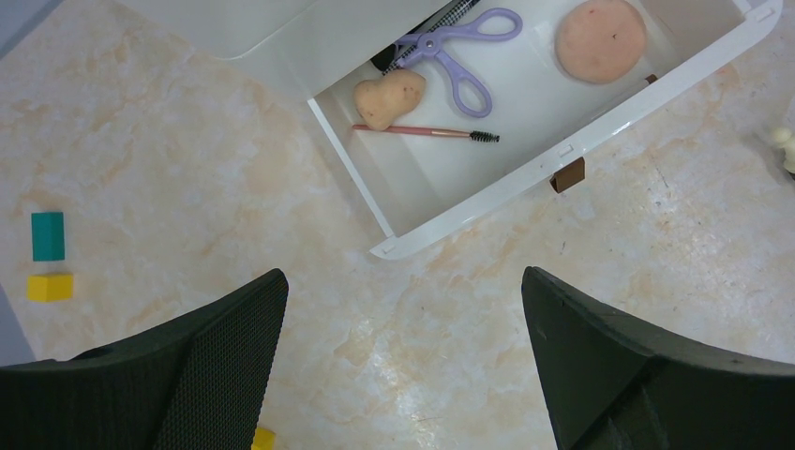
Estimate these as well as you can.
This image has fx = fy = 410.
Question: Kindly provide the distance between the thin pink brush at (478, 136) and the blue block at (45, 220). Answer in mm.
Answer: 438 mm

